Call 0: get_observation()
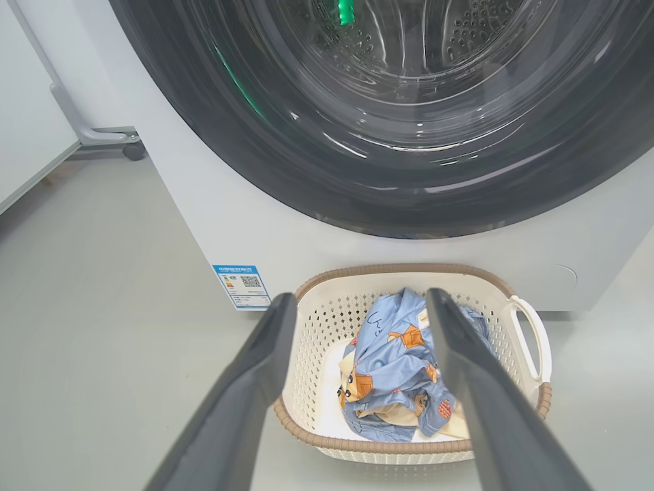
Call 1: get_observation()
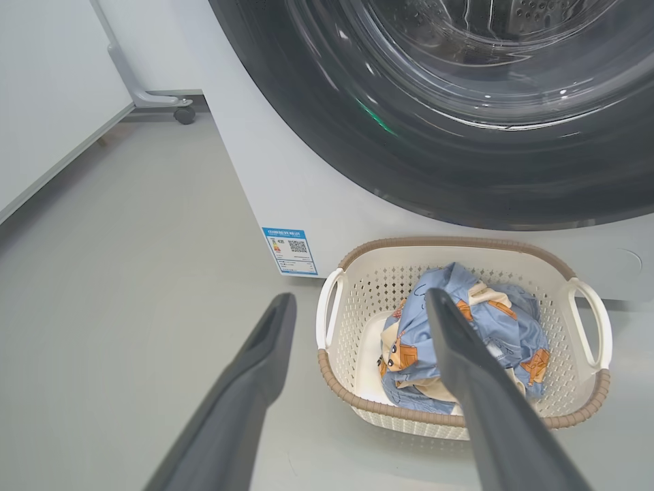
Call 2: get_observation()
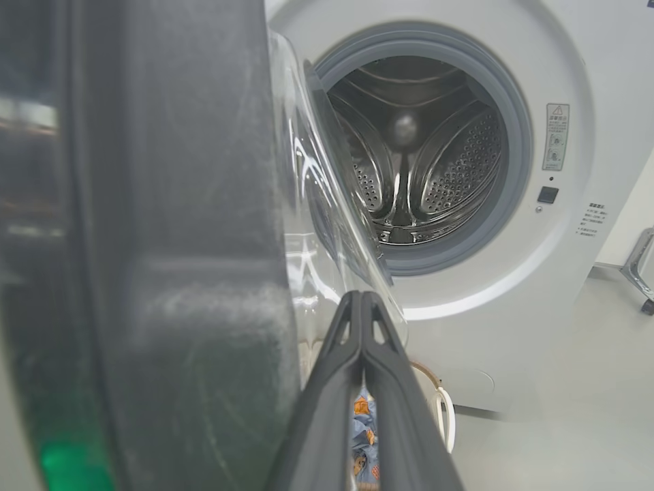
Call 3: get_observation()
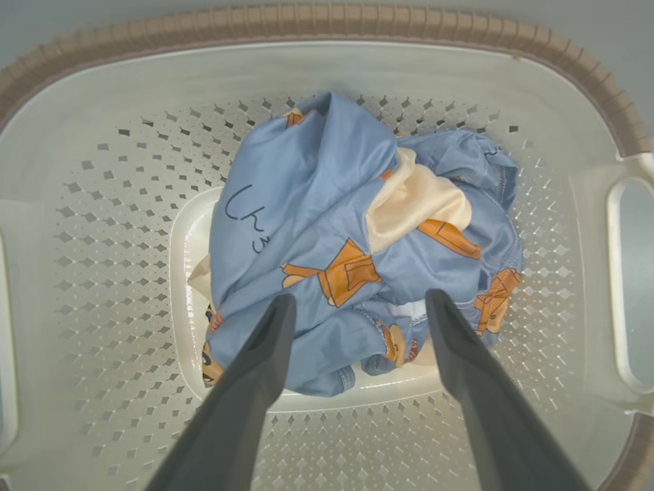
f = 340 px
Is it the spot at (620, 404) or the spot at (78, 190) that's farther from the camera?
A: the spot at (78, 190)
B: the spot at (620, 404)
A
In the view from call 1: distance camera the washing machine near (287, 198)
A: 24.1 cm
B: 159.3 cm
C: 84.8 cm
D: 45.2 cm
D
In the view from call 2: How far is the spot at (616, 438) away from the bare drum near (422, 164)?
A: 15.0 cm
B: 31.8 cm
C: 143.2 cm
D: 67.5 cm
D
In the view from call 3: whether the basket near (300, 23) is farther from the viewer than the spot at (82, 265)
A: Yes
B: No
B
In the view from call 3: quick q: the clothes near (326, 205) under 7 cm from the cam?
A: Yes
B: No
B
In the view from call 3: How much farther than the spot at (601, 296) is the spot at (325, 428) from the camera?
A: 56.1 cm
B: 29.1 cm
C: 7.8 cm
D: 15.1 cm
C
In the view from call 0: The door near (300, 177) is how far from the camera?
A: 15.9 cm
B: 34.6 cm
B
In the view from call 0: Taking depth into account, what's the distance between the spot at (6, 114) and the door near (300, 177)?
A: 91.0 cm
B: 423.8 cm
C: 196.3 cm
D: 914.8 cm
A
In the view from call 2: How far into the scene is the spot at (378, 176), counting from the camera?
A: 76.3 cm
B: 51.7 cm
A
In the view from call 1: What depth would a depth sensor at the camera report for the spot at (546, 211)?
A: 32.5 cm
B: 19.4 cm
A
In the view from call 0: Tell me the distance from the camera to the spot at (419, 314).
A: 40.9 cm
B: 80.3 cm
A
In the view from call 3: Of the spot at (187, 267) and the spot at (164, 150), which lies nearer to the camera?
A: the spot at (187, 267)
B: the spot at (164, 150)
B
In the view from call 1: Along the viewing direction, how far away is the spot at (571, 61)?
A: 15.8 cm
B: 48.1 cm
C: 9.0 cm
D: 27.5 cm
D
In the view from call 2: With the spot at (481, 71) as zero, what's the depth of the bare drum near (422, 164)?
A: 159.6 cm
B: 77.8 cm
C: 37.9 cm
C
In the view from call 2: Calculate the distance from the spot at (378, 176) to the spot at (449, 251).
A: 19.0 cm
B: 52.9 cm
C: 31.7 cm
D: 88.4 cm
C
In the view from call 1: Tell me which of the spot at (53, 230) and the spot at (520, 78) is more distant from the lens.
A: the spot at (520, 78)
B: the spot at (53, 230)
B
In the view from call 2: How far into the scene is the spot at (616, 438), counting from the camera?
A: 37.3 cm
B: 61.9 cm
B
